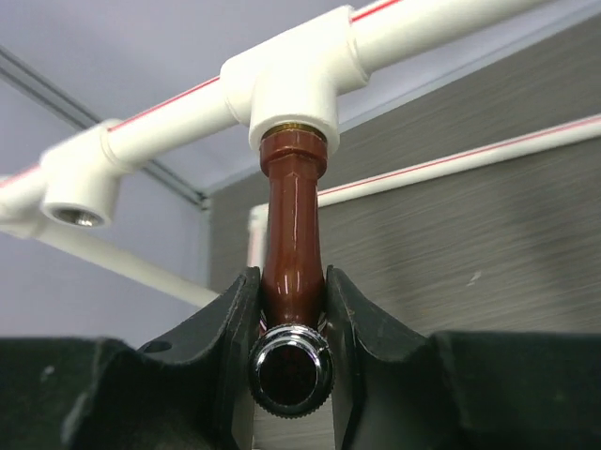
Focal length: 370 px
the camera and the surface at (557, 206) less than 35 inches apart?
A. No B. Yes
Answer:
B.
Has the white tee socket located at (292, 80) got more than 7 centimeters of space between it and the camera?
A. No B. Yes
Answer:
B.
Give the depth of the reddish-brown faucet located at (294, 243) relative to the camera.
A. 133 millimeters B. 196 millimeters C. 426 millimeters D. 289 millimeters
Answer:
A.
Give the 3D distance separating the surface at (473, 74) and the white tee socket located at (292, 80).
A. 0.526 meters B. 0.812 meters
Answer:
A.
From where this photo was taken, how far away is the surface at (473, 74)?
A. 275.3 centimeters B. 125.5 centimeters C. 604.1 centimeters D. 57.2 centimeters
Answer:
D.
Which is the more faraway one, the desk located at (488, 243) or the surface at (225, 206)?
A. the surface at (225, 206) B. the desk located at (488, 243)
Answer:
A.
